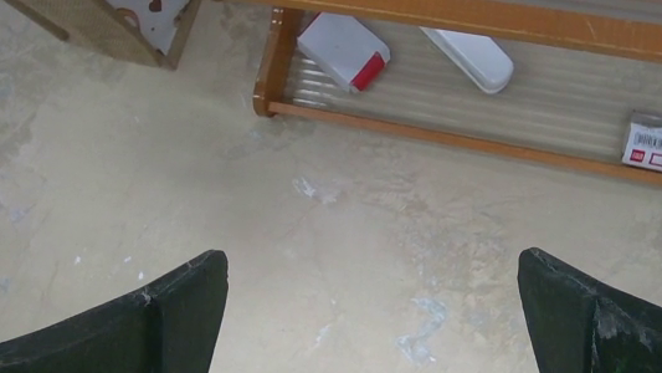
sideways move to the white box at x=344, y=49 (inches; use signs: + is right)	-1.1
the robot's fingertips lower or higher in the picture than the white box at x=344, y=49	lower
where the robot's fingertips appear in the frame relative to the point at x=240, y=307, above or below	above
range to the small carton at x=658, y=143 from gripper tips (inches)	13.5
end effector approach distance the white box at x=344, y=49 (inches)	12.0
